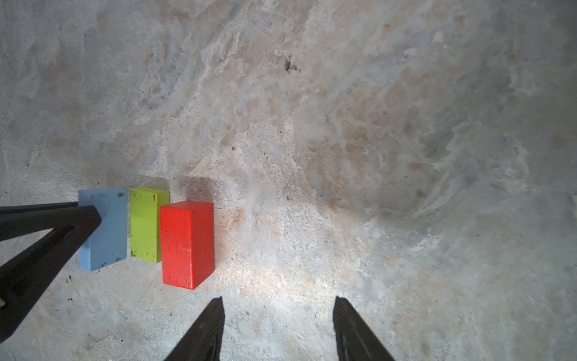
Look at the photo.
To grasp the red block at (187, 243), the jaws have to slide left.
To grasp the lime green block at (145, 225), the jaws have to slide left.
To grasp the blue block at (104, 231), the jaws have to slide left.
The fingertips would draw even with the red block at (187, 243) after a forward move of 6 cm.
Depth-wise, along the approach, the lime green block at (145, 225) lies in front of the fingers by 9 cm.
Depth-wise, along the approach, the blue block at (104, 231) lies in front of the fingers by 8 cm.
